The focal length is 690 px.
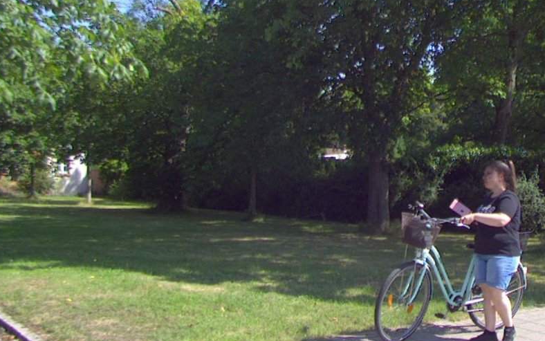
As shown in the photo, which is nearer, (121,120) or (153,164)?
(121,120)

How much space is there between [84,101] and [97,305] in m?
20.0

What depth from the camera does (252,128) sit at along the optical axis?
1508 centimetres

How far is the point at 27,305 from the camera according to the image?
22.7ft

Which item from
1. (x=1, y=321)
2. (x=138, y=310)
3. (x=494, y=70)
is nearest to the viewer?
(x=1, y=321)

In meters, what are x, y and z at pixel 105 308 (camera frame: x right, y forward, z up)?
(-1.59, 6.84, -1.29)

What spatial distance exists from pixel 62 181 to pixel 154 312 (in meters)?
46.3

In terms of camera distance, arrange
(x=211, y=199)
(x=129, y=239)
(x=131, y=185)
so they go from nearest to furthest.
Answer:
(x=129, y=239) < (x=131, y=185) < (x=211, y=199)

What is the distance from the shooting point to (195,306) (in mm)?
6903

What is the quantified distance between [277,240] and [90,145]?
37.6 ft

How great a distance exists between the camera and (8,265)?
9.61 meters

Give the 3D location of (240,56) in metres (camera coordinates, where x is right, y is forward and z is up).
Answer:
(-0.73, 16.89, 2.63)

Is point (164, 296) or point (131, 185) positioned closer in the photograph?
point (164, 296)

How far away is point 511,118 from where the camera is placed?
35571 millimetres

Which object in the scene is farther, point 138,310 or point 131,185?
point 131,185

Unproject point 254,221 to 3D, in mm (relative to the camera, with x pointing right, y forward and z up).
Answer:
(-525, 21943, -1564)

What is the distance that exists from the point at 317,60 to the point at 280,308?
26.6 feet

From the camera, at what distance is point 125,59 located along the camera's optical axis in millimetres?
23676

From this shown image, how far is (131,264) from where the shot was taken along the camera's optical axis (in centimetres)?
994

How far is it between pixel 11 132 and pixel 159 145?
673 inches

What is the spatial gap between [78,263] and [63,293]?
2.39m

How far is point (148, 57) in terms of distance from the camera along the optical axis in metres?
15.2

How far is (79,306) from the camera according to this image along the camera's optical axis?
6893mm
